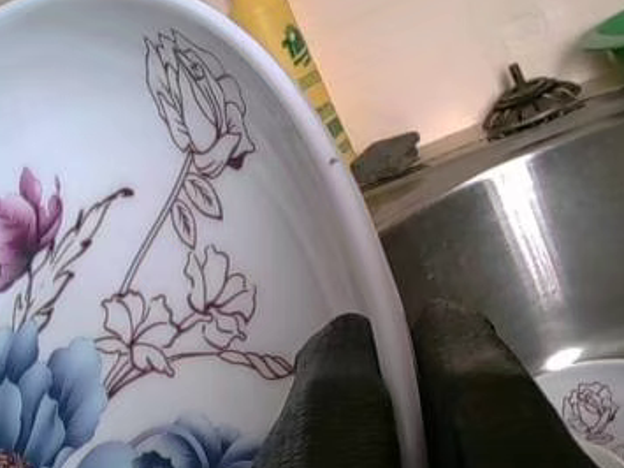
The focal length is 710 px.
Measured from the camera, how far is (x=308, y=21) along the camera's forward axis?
589 mm

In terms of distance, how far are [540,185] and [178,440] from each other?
0.412 meters

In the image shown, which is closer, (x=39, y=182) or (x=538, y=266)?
(x=39, y=182)

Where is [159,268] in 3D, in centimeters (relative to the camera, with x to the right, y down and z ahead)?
(-3.0, 0.7, 13.9)

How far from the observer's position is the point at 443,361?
0.074m

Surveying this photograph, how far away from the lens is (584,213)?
479 mm

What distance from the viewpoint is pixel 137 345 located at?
0.137 meters

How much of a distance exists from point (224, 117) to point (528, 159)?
15.81 inches

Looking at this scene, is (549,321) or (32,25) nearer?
(32,25)

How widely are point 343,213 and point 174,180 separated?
0.061 m

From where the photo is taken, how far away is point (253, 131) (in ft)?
0.396

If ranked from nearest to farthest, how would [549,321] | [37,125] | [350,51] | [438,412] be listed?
[438,412]
[37,125]
[549,321]
[350,51]

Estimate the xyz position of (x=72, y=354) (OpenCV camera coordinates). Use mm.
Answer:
(-49, 25, 147)

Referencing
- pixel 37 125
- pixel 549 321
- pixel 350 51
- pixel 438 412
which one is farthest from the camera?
pixel 350 51

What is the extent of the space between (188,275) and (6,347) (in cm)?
5.5

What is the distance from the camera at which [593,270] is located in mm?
478

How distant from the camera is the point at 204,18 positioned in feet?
0.364

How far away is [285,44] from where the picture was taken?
1.839 ft

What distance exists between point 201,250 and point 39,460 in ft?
0.184

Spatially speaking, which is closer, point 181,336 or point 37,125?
point 181,336

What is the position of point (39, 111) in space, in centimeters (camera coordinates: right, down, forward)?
(-5.8, -2.6, 15.5)

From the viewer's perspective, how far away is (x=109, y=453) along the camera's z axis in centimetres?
13.3
